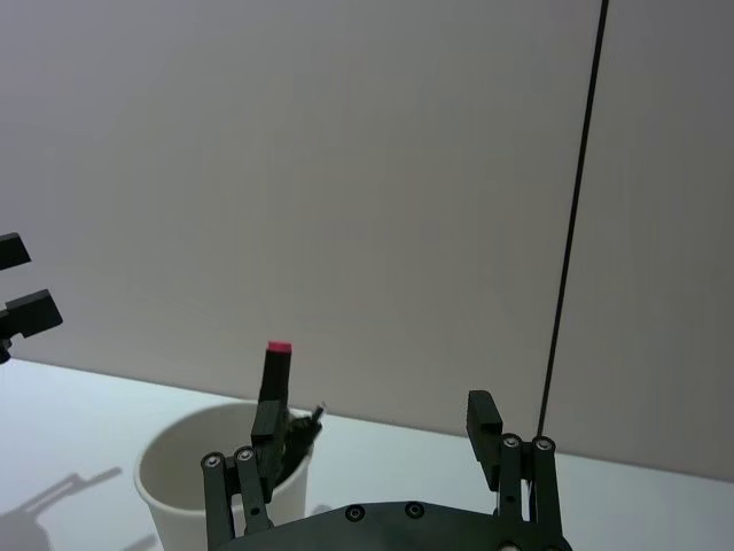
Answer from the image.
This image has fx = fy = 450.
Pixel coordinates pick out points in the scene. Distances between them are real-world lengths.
The segment joining the spot at pixel (376, 75) and the spot at pixel (279, 233) has a length of 6.3 inches.
In camera coordinates, the spot at pixel (226, 179) has a depth of 16.1 inches.
The spot at pixel (332, 377) is at a depth of 17.6 inches.
The spot at pixel (315, 231) is more remote from the camera than the spot at pixel (560, 29) by 3.8 inches.
The distance between the lens and the spot at pixel (194, 141) is 16.0 inches.
